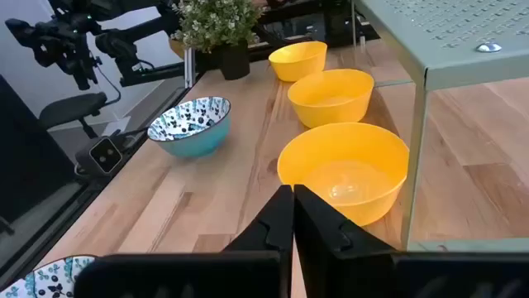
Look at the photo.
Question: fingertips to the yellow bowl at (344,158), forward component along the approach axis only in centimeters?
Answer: 18.4

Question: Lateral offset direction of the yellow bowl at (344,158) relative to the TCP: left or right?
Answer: right

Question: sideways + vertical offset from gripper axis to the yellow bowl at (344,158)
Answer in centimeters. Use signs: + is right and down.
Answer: 7.4, 6.0

